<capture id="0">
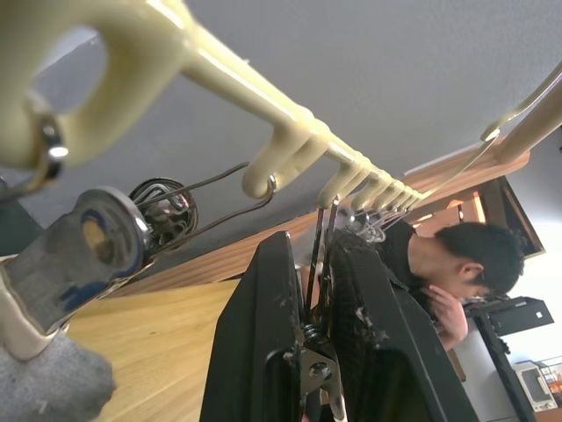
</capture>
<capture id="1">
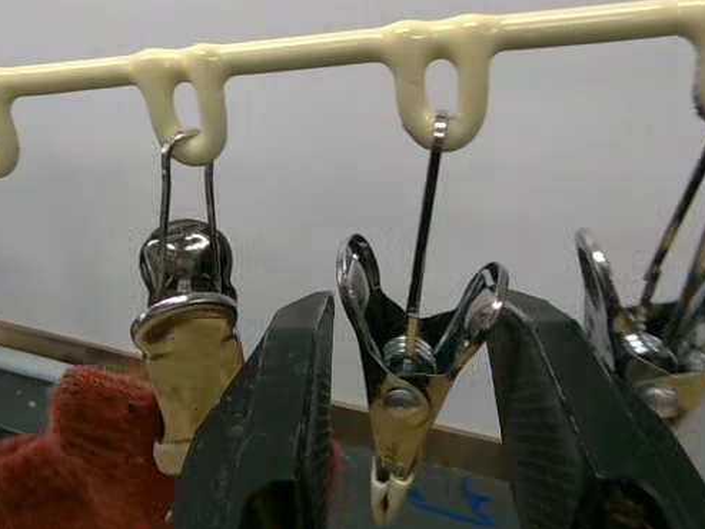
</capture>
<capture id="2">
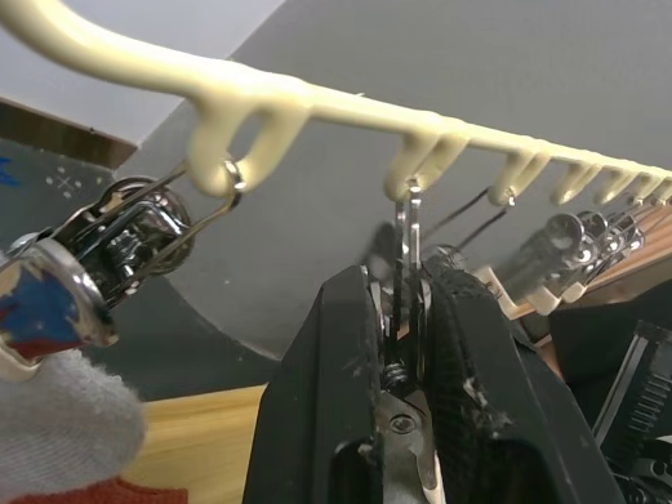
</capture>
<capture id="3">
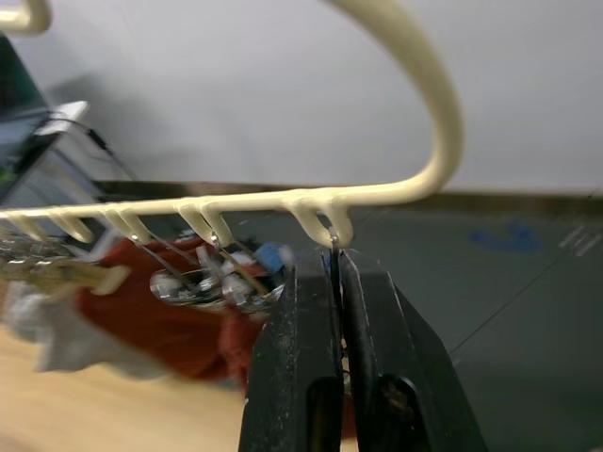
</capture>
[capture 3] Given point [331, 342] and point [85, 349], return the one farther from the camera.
Point [85, 349].
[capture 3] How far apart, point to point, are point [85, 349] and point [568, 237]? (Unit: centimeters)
Estimated: 108.0 centimetres.
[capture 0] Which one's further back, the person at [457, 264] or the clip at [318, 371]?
It would be the person.
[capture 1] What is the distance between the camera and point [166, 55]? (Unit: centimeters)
It's roughly 10.4 centimetres from the lens.
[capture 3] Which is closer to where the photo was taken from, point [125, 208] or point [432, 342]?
The closer one is point [432, 342].
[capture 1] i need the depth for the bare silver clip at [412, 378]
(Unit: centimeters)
I'd say 9.7 centimetres.
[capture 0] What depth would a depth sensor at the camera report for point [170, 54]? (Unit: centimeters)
I'd say 6.6 centimetres.
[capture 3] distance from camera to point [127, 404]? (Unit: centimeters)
Around 37.7 centimetres.
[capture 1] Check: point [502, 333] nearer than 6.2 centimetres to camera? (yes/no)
No
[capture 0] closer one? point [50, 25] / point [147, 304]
Point [50, 25] is in front.
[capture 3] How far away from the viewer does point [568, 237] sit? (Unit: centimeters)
Point [568, 237] sits about 93.2 centimetres away.
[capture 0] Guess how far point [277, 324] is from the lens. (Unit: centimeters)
It's 6.1 centimetres away.
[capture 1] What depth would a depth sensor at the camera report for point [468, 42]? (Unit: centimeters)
Approximately 9.8 centimetres.
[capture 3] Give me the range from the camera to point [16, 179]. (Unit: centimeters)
Roughly 89.7 centimetres from the viewpoint.
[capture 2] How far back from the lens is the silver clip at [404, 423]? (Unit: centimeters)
10.1 centimetres or so.
